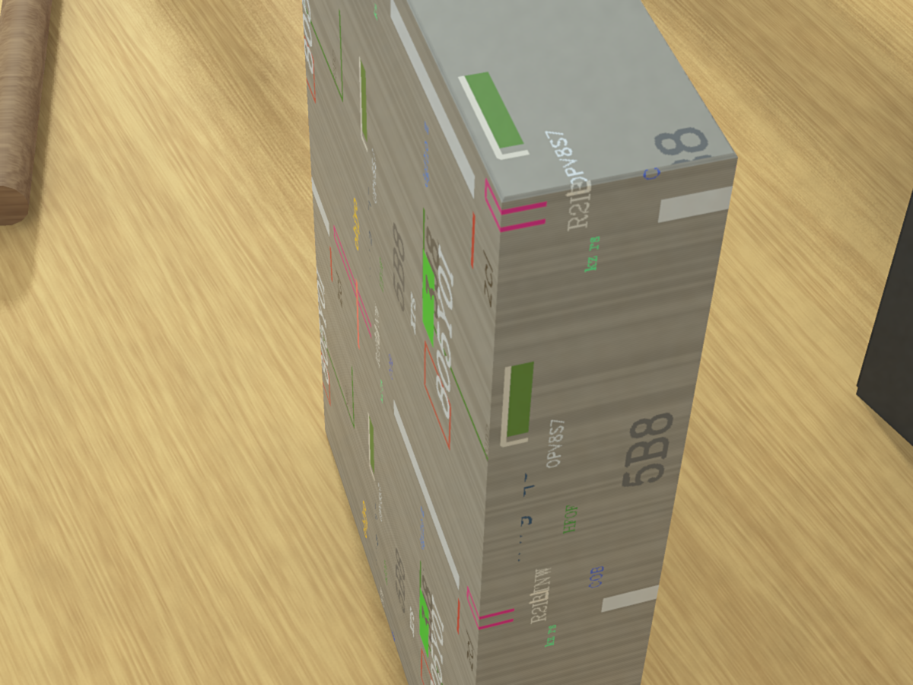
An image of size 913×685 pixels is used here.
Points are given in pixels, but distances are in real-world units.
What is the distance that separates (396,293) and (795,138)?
402 millimetres

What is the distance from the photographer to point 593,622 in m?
0.502

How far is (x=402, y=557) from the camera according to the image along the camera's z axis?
0.589m

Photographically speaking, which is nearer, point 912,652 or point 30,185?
point 912,652

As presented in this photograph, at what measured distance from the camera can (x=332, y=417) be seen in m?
0.686

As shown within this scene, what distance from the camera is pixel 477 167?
382 millimetres

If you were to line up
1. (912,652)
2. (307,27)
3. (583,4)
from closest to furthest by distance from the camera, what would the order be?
(583,4) < (307,27) < (912,652)

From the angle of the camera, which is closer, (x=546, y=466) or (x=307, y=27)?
(x=546, y=466)

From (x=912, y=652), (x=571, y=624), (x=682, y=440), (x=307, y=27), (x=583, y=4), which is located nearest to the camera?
(x=583, y=4)

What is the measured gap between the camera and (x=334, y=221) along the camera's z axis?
585mm

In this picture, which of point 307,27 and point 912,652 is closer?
point 307,27

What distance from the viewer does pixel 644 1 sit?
924 mm

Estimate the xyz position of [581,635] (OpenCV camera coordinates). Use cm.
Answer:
(3.6, 8.5, 50.5)

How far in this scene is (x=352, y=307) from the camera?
58.5 centimetres

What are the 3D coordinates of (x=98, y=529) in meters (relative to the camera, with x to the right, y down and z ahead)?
(-0.141, 0.073, 0.681)

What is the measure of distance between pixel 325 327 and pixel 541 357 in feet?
0.846

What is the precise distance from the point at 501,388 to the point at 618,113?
0.235 feet

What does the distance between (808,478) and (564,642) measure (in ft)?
0.761

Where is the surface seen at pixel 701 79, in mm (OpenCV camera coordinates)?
(124, -133, 880)

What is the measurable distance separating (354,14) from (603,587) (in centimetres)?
17.5

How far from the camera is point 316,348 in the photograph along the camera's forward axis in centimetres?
74.9

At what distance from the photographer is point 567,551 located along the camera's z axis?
1.545ft

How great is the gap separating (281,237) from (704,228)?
0.426m
